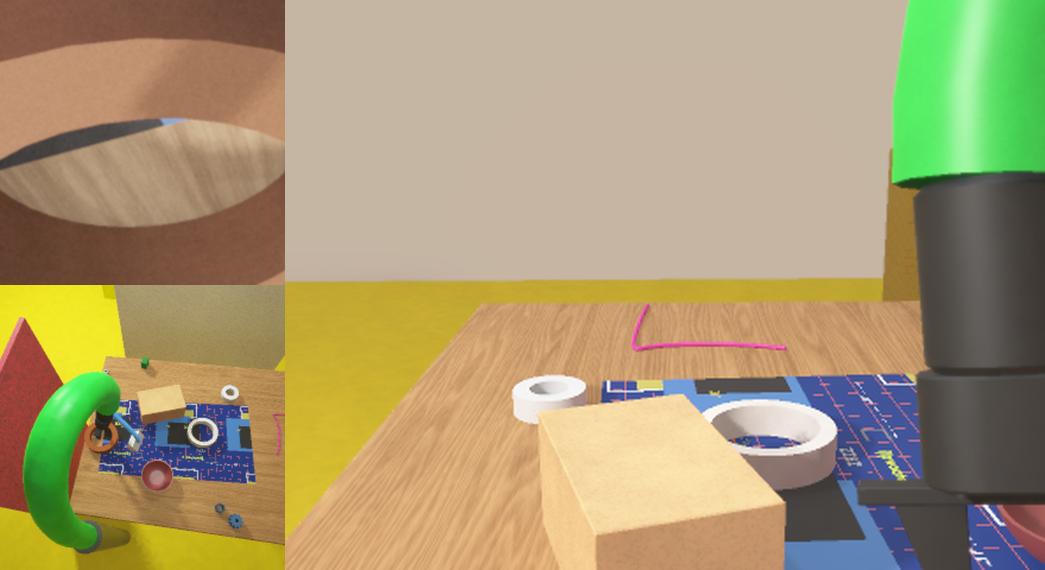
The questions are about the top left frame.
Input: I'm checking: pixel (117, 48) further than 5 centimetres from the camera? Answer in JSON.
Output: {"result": true}
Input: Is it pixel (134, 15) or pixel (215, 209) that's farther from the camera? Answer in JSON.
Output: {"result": "pixel (215, 209)"}
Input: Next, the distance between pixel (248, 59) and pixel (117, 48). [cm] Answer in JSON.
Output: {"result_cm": 1.9}
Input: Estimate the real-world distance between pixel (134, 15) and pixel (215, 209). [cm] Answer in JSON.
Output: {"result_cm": 9.2}
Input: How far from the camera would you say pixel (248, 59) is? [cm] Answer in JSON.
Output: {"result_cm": 9.4}
